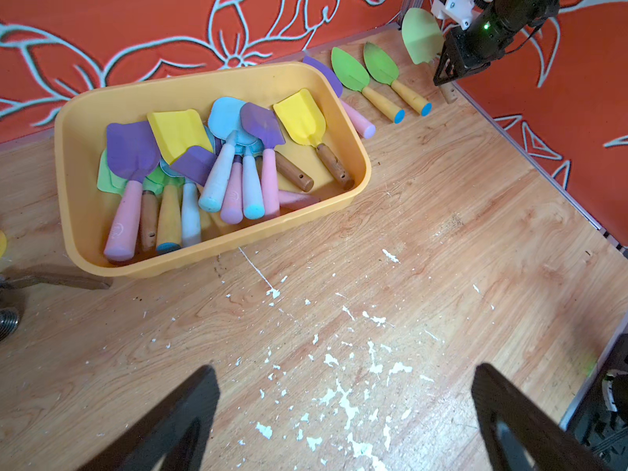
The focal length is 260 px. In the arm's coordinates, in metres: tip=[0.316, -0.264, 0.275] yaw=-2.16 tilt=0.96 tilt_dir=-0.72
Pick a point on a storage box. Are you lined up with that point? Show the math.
Storage box: pixel (264, 84)
Where the gripper would land if lowered straight down: (305, 375)
Error right in the picture: about -0.090 m
Error up in the picture: about 0.383 m
Picture right, in the arm's axes = (cos(yaw), sin(yaw)) = (cos(-2.16), sin(-2.16)) = (-0.556, -0.831)
Picture up, in the arm's axes = (-sin(yaw), cos(yaw)) = (0.831, -0.556)
Move = error right * picture right + error up * picture up = -0.090 * (-0.556, -0.831) + 0.383 * (0.831, -0.556) = (0.368, -0.138) m
Target = tip + move = (0.316, -0.264) + (0.368, -0.138) = (0.684, -0.402) m
Distance to move = sqrt(0.368^2 + (-0.138)^2) = 0.393 m
Lined up (within 0.02 m)? 0.393 >= 0.02, so no
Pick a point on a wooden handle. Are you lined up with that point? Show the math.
Wooden handle: pixel (288, 169)
Where the gripper would land if lowered straight down: (305, 375)
Error right in the picture: about -0.042 m
Error up in the picture: about 0.258 m
Picture right, in the arm's axes = (cos(yaw), sin(yaw)) = (cos(-2.16), sin(-2.16)) = (-0.556, -0.831)
Picture up, in the arm's axes = (-sin(yaw), cos(yaw)) = (0.831, -0.556)
Move = error right * picture right + error up * picture up = -0.042 * (-0.556, -0.831) + 0.258 * (0.831, -0.556) = (0.238, -0.109) m
Target = tip + move = (0.316, -0.264) + (0.238, -0.109) = (0.554, -0.373) m
Distance to move = sqrt(0.238^2 + (-0.109)^2) = 0.262 m
Lined up (within 0.02 m)? 0.262 >= 0.02, so no
